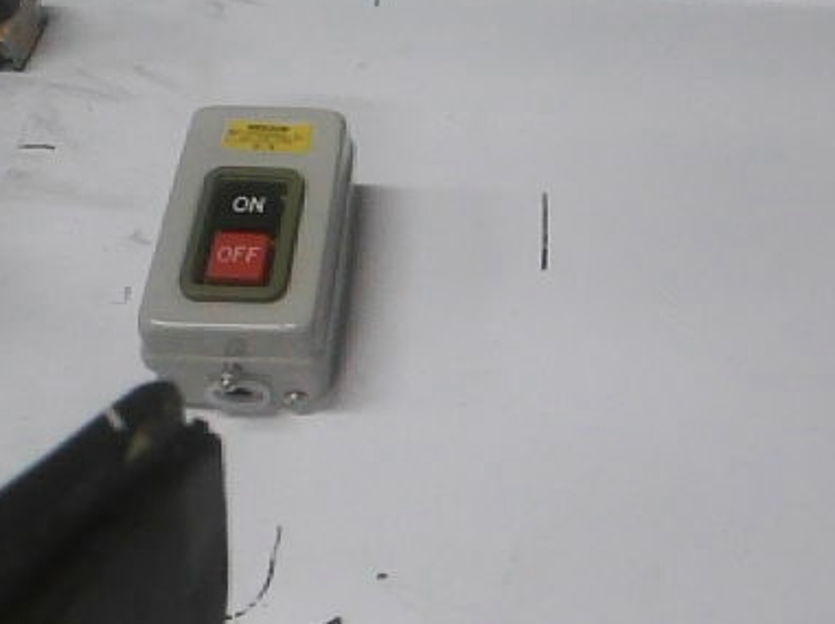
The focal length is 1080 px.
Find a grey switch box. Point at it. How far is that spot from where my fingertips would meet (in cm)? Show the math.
Where the fingertips would meet: at (558, 452), depth ≈ 11.7 cm
Grey switch box: at (242, 312), depth ≈ 33.6 cm
Forward = object depth − fingertip depth = 33.6 − 11.7 = 21.9 cm
Right of the fingertips ≈ -9.2 cm
Down from the fingertips ≈ 1.6 cm
Distance = √(forward² + right² + down²) = √(21.9² + (-9.2)² + 1.6²) = 23.8 cm
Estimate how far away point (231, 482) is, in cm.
35.2
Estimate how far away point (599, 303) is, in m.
0.406
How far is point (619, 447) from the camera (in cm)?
36.8
